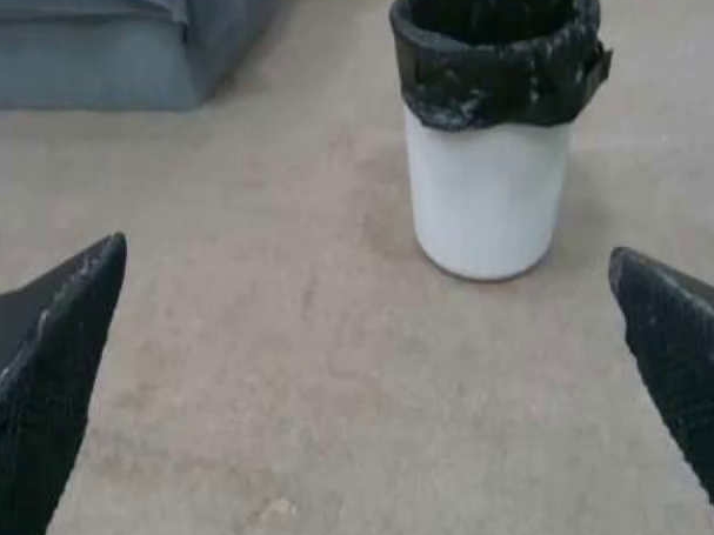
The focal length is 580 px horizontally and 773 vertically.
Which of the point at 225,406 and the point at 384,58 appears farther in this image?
the point at 384,58

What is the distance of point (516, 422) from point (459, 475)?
8.4 centimetres

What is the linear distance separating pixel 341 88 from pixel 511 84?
0.618 m

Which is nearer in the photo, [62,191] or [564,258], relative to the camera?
[564,258]

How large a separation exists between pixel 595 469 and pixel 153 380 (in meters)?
0.508

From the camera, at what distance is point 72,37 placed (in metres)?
1.185

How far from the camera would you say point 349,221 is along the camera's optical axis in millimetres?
905

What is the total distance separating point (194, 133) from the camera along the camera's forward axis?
1.139 m

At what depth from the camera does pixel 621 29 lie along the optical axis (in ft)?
4.154

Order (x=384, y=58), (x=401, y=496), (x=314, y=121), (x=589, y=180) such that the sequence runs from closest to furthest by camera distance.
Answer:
(x=401, y=496)
(x=589, y=180)
(x=314, y=121)
(x=384, y=58)

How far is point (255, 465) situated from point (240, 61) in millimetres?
919

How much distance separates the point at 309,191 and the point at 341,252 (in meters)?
0.148

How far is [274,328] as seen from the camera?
0.762 metres

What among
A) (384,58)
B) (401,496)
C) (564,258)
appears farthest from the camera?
(384,58)

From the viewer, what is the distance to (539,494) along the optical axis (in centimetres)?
58.9

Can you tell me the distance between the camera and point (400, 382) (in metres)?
0.689

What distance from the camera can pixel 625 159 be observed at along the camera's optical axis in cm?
95.2

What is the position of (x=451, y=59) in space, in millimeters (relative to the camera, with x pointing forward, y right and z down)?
(650, 104, -174)

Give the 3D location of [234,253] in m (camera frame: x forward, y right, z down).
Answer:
(0.872, -0.188, -0.016)

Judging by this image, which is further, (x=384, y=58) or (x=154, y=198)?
(x=384, y=58)

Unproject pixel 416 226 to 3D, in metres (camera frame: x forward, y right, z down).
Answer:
(0.833, 0.084, -0.044)

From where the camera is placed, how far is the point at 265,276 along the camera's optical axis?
83.3 cm

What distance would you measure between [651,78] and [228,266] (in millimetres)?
827
